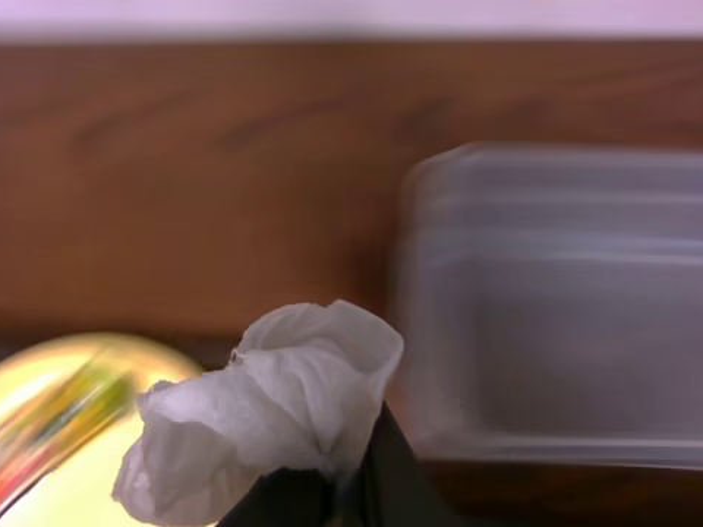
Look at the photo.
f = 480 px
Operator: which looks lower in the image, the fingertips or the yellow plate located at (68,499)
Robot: the yellow plate located at (68,499)
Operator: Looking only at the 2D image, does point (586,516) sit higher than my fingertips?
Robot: no
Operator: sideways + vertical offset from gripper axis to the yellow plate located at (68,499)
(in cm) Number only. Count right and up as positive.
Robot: (-14.4, -14.8)
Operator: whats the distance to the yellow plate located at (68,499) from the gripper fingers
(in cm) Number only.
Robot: 23.0
